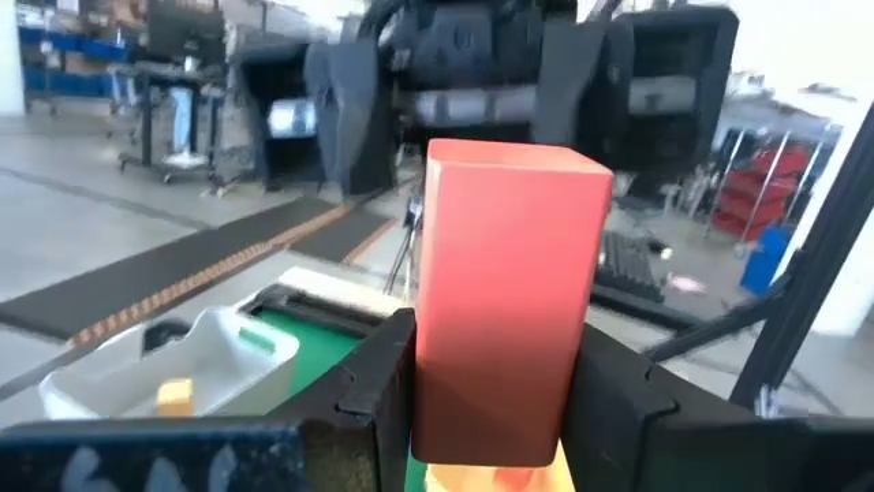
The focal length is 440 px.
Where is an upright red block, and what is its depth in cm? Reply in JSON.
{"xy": [510, 295], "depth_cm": 7.5}
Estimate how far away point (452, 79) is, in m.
0.175
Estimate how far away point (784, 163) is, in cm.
429.0
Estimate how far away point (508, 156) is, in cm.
7.4
